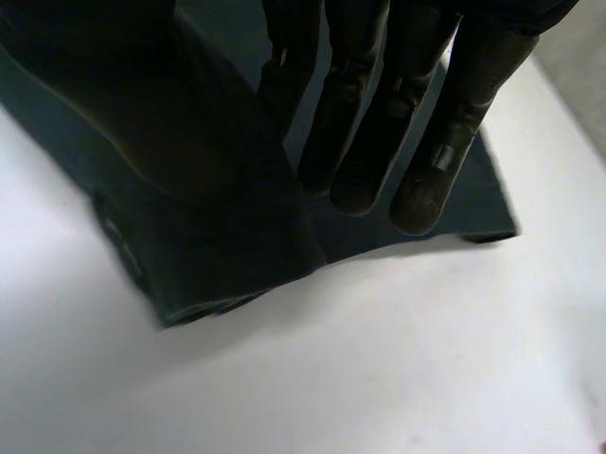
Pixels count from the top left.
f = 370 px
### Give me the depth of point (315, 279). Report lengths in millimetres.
About 223mm

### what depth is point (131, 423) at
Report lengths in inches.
About 6.0in

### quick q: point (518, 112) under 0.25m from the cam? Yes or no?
No

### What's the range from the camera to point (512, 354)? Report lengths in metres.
About 0.280m

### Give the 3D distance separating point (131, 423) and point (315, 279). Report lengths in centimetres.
About 11.7cm

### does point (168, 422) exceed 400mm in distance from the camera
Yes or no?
No

